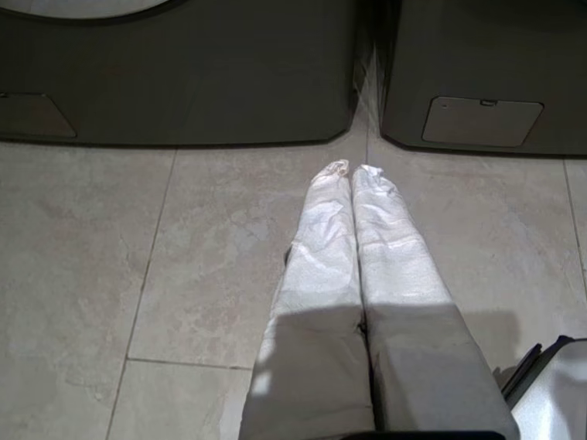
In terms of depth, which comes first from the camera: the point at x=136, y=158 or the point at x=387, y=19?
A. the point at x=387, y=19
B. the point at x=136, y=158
A

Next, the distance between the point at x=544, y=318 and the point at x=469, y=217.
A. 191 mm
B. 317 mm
A

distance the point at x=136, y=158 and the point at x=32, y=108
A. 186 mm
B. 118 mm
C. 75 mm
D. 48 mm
A

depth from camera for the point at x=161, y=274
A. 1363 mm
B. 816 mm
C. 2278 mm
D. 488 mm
B

